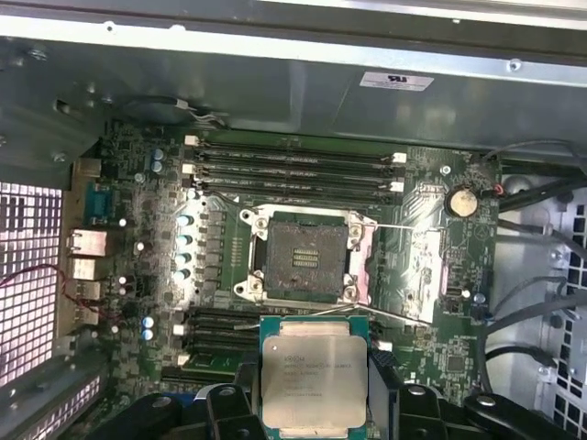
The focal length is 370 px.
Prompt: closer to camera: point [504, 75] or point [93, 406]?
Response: Point [504, 75].

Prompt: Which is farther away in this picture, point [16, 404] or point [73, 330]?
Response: My answer is point [73, 330].

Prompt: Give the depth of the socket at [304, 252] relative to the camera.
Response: 27.1 cm or so.

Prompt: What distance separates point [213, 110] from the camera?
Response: Roughly 24.4 cm from the viewpoint.

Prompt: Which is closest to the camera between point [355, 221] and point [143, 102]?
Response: Point [143, 102].

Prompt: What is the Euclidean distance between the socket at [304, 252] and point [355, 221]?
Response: Looks like 4.4 cm.

